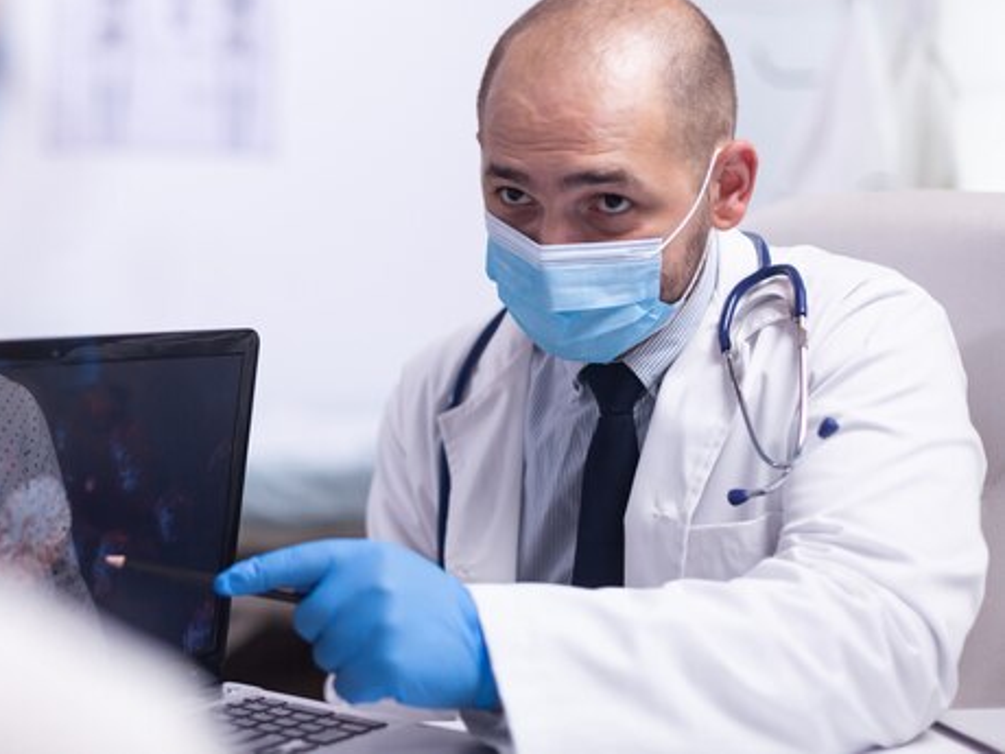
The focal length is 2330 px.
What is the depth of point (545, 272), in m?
1.658
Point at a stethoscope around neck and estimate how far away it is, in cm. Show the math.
Location: (732, 372)
Opposite edges: (440, 451), (807, 350)
Size in the image = sqrt((807 - 440)**2 + (451 - 350)**2) = 381 px
Real size ~ 27.3 cm
Depth = focal length * real size / size in the image = 2330 * 27.3 / 381 = 167.0 cm
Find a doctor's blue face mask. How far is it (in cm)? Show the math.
Location: (584, 289)
Opposite edges: (497, 291), (660, 285)
Size in the image = sqrt((660 - 497)**2 + (291 - 285)**2) = 163 px
Real size ~ 11.7 cm
Depth = focal length * real size / size in the image = 2330 * 11.7 / 163 = 167.2 cm
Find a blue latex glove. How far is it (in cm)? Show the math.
Location: (379, 621)
Opposite edges: (252, 558), (494, 682)
Size in the image = sqrt((494 - 252)**2 + (682 - 558)**2) = 272 px
Real size ~ 15.9 cm
Depth = focal length * real size / size in the image = 2330 * 15.9 / 272 = 136.2 cm
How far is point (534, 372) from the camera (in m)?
1.794
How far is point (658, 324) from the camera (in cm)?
170.3
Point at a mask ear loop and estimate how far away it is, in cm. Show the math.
Location: (695, 202)
Opposite edges: (660, 252), (724, 147)
Size in the image = sqrt((724 - 660)**2 + (252 - 147)**2) = 123 px
Real size ~ 8.8 cm
Depth = focal length * real size / size in the image = 2330 * 8.8 / 123 = 166.7 cm
